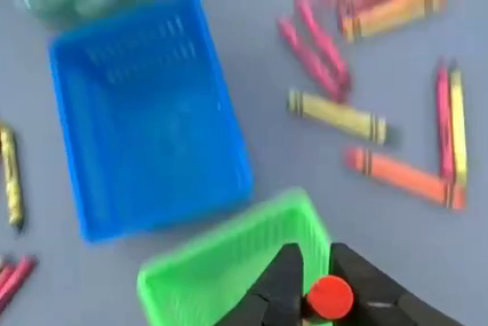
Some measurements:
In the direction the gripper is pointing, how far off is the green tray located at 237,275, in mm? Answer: 140
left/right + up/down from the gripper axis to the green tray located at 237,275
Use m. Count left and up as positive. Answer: [0.043, -0.087]
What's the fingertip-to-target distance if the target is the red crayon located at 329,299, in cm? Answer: 3.4
